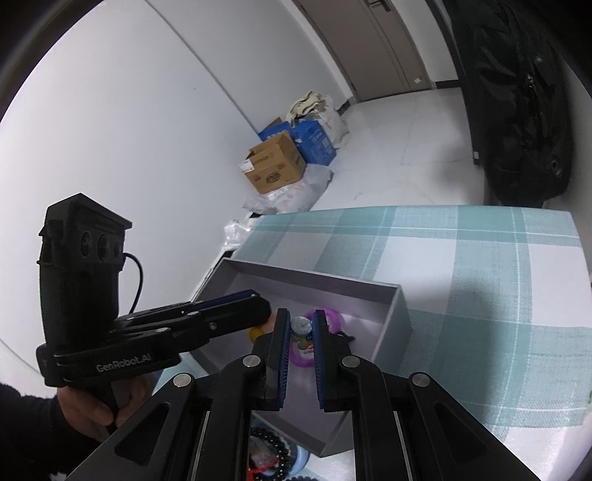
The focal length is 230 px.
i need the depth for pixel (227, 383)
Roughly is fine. Approximately 0.06m.
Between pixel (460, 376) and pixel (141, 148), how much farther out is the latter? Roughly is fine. That's about 0.64m.
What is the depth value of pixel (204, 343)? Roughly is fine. 0.11m or so.
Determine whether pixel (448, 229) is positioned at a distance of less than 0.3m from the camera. Yes
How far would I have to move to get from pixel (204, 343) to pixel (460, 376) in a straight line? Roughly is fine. About 0.16m, straight-line.
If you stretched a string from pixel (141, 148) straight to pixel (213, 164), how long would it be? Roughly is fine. That's roughly 0.39m.
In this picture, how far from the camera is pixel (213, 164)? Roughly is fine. About 1.04m from the camera.
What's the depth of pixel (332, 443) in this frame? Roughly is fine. That's 0.08m.
